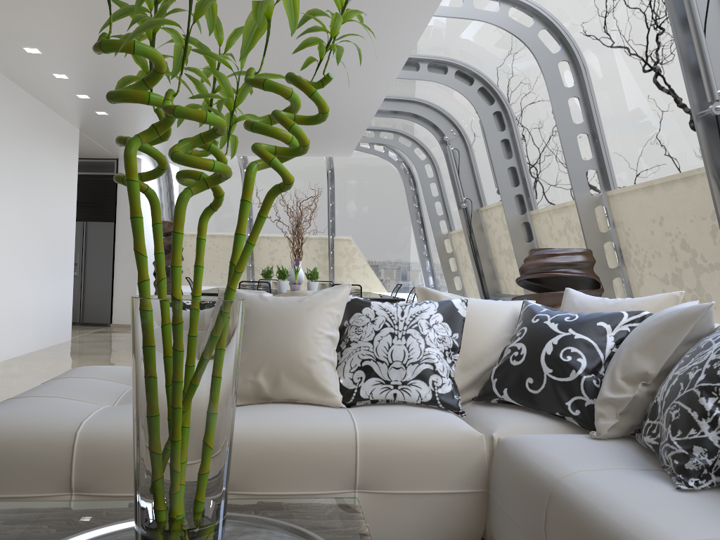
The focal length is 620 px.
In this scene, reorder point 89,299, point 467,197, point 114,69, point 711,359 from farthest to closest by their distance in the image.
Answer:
point 89,299 > point 467,197 > point 114,69 > point 711,359

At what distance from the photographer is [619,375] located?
2.06 m

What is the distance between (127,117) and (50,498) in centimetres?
671

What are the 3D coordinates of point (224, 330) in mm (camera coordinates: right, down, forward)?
(-234, 104, 1078)

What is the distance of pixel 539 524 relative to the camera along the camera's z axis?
174 cm

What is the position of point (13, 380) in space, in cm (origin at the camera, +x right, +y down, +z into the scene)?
(-299, 96, 538)

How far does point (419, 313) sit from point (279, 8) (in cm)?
290

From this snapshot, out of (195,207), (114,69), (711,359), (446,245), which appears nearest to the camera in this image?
(711,359)

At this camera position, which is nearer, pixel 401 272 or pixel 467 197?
pixel 467 197

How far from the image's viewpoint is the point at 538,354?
242 centimetres

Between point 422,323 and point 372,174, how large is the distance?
874 cm

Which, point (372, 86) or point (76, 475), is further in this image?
point (372, 86)

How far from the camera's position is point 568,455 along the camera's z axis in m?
1.85

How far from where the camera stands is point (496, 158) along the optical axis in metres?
6.46

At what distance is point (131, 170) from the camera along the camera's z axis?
3.55 ft

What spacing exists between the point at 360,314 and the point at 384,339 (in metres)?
0.18

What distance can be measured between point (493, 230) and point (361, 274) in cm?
433

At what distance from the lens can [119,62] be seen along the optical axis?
18.9 feet

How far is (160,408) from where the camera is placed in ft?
3.43

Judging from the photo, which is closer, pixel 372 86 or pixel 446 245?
pixel 372 86

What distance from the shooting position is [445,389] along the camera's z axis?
2.44 meters

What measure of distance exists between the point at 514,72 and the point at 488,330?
394 centimetres

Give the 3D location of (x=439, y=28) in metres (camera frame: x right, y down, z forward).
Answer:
(0.71, -2.17, 5.60)
